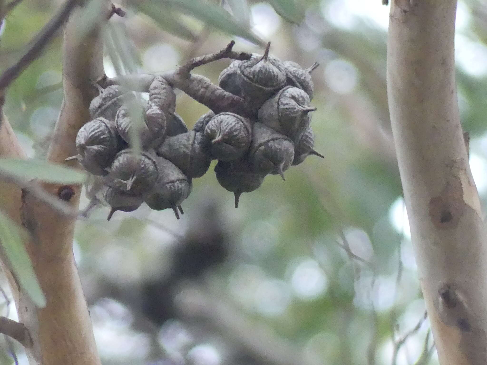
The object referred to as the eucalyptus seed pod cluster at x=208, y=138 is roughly 9.3 cm long.
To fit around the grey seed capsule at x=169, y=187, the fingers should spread 1.7 cm.
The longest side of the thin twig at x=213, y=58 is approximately 2.7 cm.
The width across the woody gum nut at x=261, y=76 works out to 1.8 cm.
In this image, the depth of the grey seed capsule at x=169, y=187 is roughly 33.0 cm.
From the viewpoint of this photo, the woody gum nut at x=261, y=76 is 33.9 cm away.
